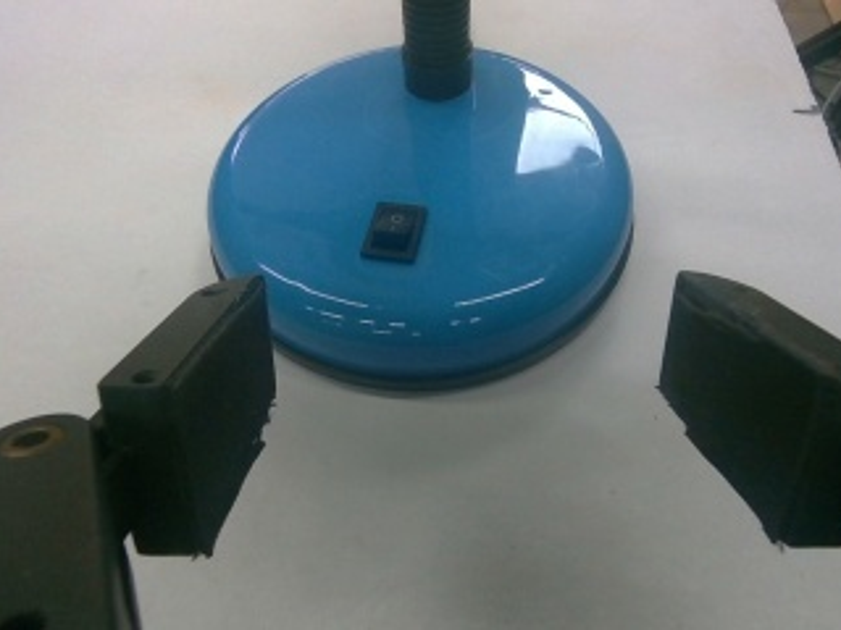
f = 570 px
Query: What is the depth value of the black rocker switch? Give it in m. No need to be exact.
Result: 0.16 metres
